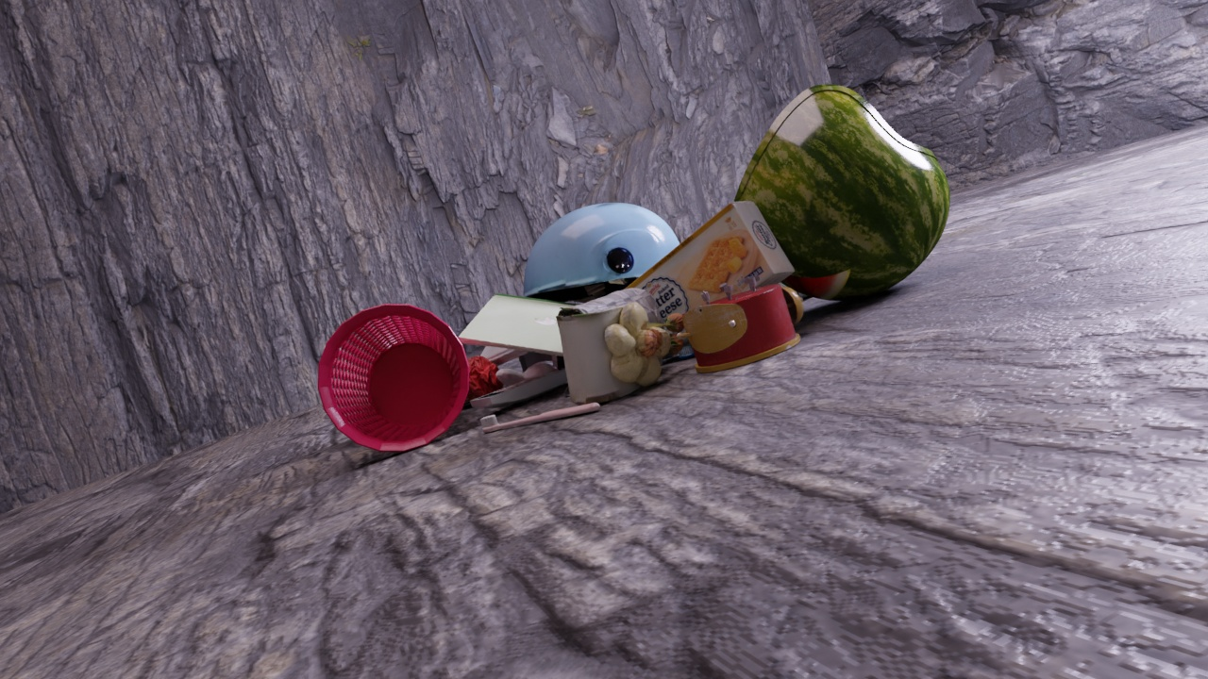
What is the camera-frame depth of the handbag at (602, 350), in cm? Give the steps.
Edges: (564, 369), (670, 338)
True size across the line of sight ≈ 12.6 cm
Size in the image = √((670 - 564)² + (369 - 338)²) = 110 px
Focal length ≈ 870 px
Distance from the camera = focal length · true size / size in the image = 870 · 12.6 / 110 = 99.7 cm
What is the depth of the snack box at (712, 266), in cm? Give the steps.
Edges: (658, 314), (770, 228)
True size across the line of sight ≈ 17.4 cm
Size in the image = √((770 - 658)² + (314 - 228)²) = 141 px
Distance from the camera = focal length · true size / size in the image = 870 · 17.4 / 141 = 107.4 cm
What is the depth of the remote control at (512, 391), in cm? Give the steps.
Edges: (471, 407), (566, 374)
True size across the line of sight ≈ 13.7 cm
Size in the image = √((566 - 471)² + (407 - 374)²) = 101 px
Distance from the camera = focal length · true size / size in the image = 870 · 13.7 / 101 = 118.0 cm
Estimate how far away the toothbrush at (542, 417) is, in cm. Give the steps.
Edges: (481, 426), (599, 403)
True size across the line of sight ≈ 13.2 cm
Size in the image = √((599 - 481)² + (426 - 403)²) = 120 px
Distance from the camera = focal length · true size / size in the image = 870 · 13.2 / 120 = 95.7 cm
